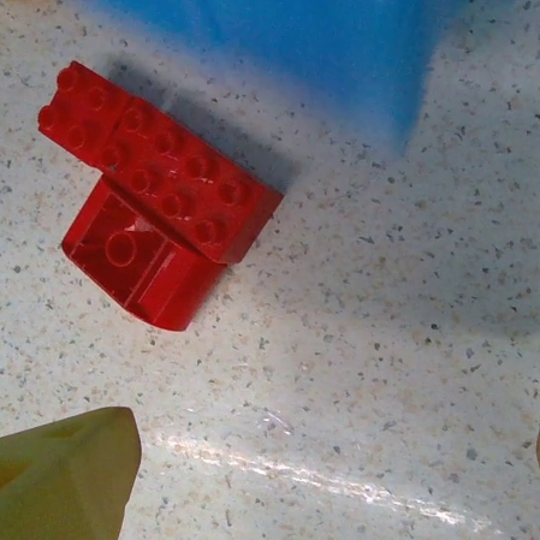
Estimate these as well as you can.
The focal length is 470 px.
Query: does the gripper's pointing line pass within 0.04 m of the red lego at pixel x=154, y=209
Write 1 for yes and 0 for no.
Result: 0
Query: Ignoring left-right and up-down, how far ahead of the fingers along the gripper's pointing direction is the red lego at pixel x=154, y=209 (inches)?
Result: 4
